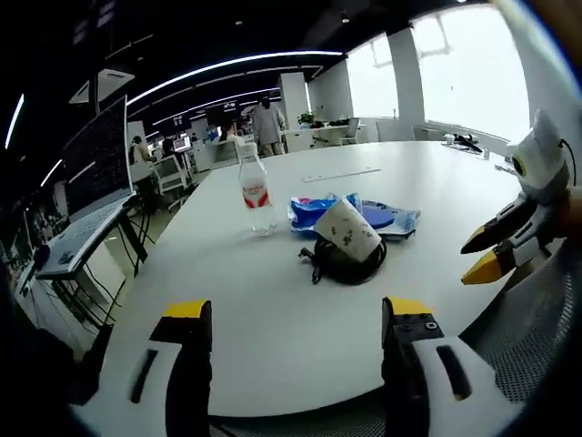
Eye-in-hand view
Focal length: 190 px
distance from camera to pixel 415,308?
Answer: 0.077 m
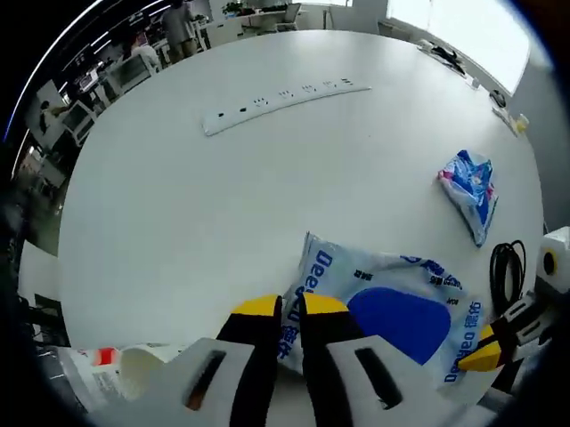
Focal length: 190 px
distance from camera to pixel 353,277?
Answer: 0.131 m
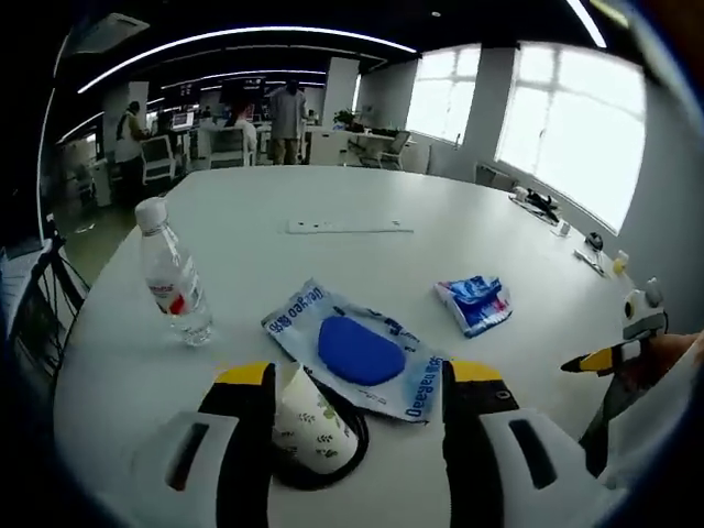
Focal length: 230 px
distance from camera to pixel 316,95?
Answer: 4.867 m
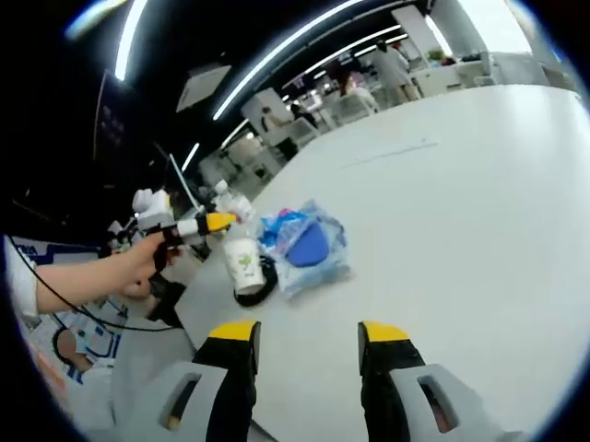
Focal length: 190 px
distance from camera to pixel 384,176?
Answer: 0.368 m
